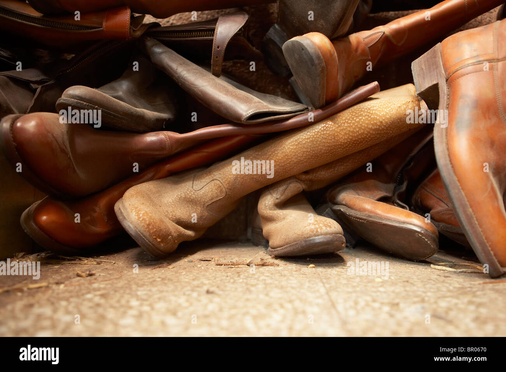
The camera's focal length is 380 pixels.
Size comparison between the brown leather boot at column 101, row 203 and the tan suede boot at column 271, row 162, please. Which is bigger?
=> The brown leather boot
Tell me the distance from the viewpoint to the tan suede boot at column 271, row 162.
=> 0.47 m
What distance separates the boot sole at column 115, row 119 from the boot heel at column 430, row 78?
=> 0.36 m
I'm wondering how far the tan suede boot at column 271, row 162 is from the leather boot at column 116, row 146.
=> 0.19 m
